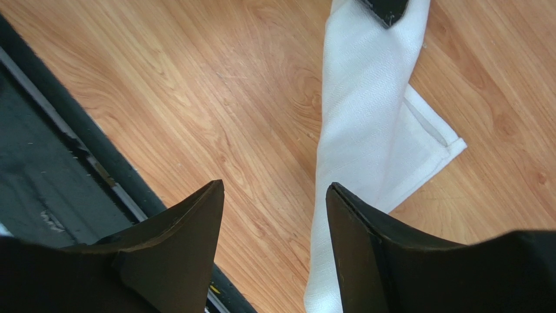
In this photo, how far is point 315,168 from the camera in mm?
232

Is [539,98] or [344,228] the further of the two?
[539,98]

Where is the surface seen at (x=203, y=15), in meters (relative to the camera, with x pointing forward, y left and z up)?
(0.220, 0.056, 0.110)

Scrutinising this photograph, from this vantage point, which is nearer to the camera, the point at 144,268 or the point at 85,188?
the point at 144,268

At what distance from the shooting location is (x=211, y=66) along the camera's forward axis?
0.746ft

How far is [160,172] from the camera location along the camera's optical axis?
0.25 meters

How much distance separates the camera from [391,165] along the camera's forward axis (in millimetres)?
222

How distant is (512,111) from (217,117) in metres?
0.22

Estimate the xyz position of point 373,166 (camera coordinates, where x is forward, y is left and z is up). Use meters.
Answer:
(0.203, -0.072, -0.008)

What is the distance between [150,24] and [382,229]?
0.24m

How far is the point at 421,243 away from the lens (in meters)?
0.07

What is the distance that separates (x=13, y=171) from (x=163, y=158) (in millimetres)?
159

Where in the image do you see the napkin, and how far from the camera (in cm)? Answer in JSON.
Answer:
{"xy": [372, 130], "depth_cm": 20.0}

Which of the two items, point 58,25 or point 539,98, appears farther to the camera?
point 58,25

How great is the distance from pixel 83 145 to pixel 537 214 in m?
0.40

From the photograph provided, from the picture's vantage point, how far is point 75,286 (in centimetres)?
4.6

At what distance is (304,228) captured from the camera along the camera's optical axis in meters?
0.24

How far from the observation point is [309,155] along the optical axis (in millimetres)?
231
